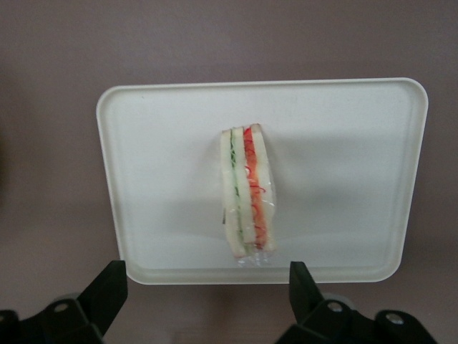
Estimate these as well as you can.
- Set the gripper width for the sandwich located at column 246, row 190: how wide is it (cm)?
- 5.3 centimetres
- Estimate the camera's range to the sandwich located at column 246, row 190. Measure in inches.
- 11.3 inches
